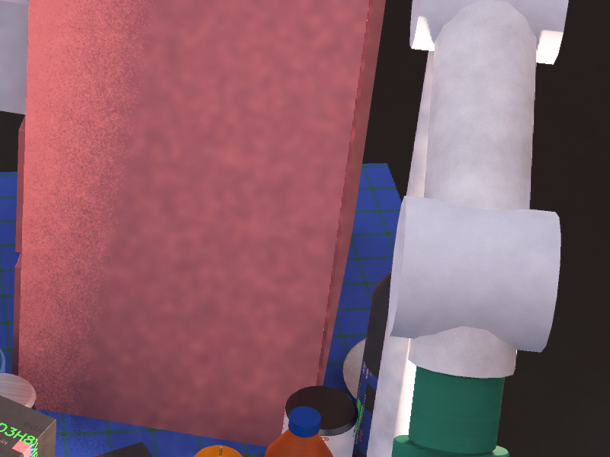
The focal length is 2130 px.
Query: Is it point (104, 212) or point (470, 354) that's farther from the camera?
Result: point (104, 212)
Query: Looking from the camera, how much further away is point (586, 407) than point (3, 8) (m)? Leave out the unit.
Result: 1.42
Query: Estimate the distance between the camera and point (290, 404). [m] Leave out the unit.
Result: 2.14
